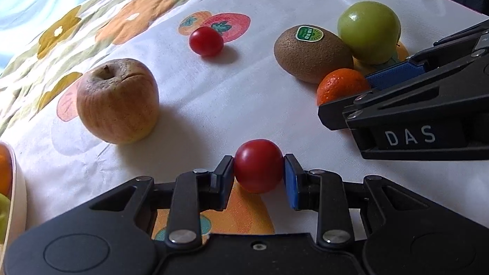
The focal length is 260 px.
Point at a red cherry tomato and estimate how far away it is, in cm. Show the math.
Location: (259, 160)
Edge pixels: (258, 139), (258, 193)
Span in the image = 193 − 139 = 54 px
Physical span ≈ 3.1 cm
Distance from the camera = focal length × physical span ÷ span in the image = 260 × 3.1 ÷ 54 = 14.9 cm
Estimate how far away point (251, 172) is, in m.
0.138
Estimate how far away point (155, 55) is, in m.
0.275
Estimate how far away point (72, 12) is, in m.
0.887
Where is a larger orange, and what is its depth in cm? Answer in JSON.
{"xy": [342, 83], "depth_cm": 16.5}
